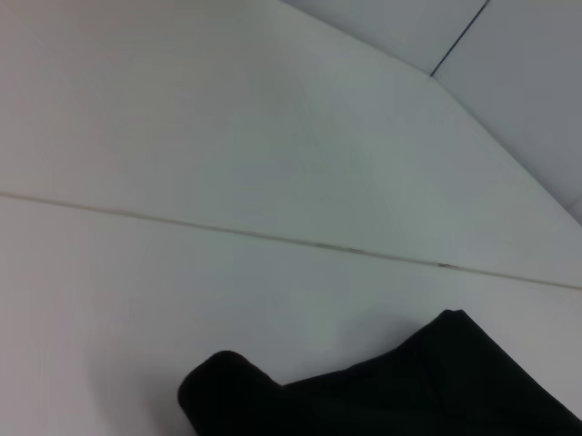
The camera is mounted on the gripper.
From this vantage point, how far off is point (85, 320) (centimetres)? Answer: 23.2
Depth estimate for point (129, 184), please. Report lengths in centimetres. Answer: 31.7
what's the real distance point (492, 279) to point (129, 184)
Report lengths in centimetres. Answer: 33.5
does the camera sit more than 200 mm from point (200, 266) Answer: yes
